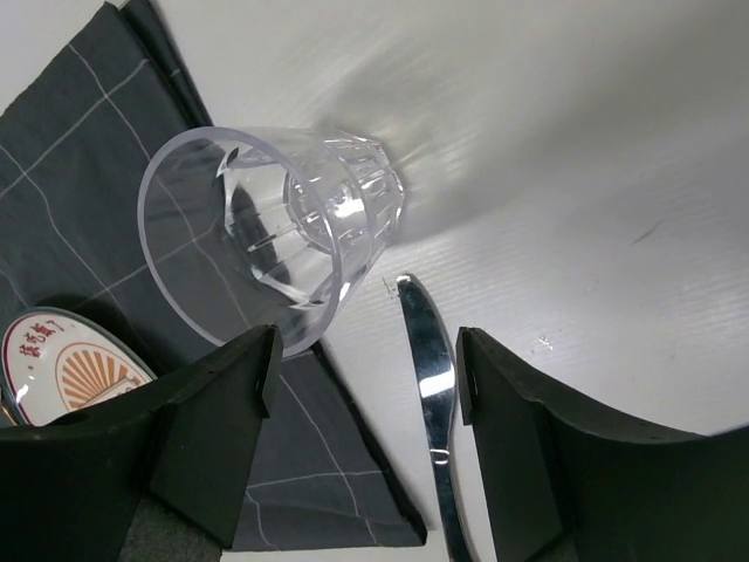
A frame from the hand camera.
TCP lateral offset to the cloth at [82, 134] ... left by 17.3cm
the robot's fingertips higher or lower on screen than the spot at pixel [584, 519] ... higher
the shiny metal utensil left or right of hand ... right
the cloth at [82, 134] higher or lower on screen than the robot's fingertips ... higher
